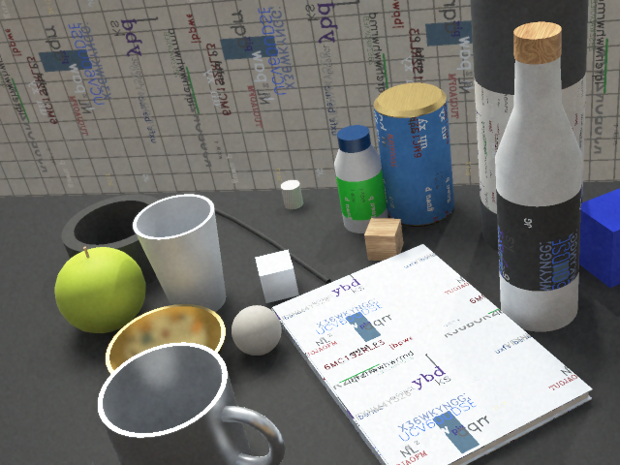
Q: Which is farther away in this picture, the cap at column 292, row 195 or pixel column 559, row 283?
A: The cap at column 292, row 195
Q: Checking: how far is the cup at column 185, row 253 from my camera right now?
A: 65.3 cm
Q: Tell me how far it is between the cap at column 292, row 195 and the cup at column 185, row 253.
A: 19.1 cm
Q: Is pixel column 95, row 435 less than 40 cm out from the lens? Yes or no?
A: No
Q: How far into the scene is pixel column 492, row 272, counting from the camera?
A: 68.6 cm
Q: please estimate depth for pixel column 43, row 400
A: 64.5 cm
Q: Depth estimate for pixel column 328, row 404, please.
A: 58.9 cm
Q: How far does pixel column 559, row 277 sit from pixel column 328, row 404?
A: 19.4 cm
